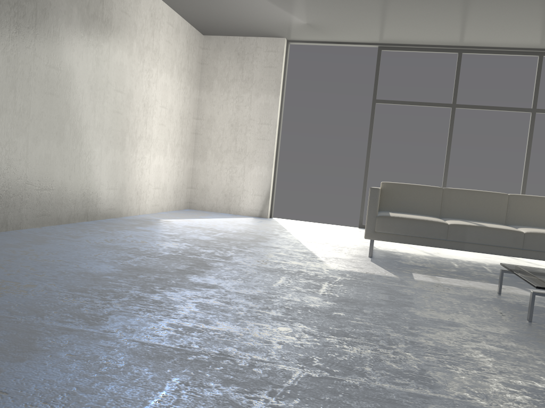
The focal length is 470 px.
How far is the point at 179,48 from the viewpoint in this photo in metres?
6.04

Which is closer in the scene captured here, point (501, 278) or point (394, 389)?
point (394, 389)

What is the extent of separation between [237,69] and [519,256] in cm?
444

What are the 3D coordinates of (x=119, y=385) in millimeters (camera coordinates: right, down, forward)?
(-420, 498, 1294)

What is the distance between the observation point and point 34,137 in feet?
12.2

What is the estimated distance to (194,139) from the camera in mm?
6815

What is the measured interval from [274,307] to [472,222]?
7.92 feet

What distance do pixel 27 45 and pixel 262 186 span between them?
143 inches

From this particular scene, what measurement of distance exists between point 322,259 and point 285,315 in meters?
1.61

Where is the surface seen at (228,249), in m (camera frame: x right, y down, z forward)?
(-0.35, 0.36, 3.70)

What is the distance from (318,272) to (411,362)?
4.86ft

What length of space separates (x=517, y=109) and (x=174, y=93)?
437 cm

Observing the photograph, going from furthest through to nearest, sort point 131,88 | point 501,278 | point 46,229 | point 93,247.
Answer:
point 131,88 → point 46,229 → point 93,247 → point 501,278

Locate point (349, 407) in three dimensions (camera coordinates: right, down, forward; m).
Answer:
(0.21, 0.56, 1.30)

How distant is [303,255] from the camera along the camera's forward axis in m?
3.74

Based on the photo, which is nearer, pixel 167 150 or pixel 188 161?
pixel 167 150

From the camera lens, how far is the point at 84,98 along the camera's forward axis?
4266 mm

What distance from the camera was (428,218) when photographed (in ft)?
12.9

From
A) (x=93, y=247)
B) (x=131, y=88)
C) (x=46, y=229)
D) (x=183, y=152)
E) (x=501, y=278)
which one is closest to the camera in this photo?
(x=501, y=278)

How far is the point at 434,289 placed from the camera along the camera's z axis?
9.70ft

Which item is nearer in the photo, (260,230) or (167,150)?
(260,230)

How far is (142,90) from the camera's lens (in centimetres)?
524

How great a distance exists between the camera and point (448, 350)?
184cm
